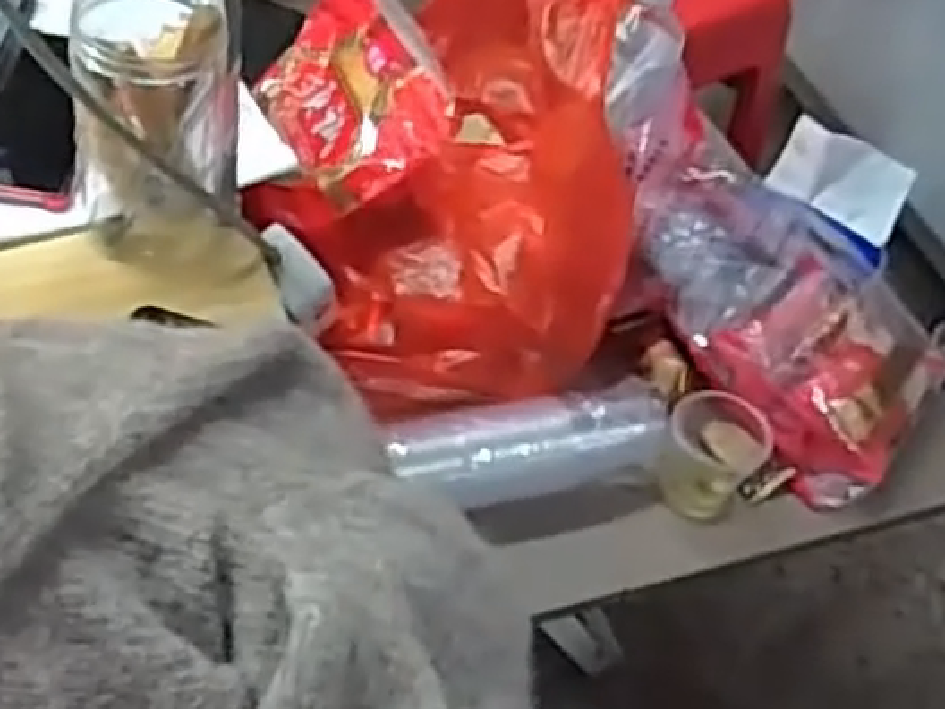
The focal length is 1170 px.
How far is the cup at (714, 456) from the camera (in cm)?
83.1
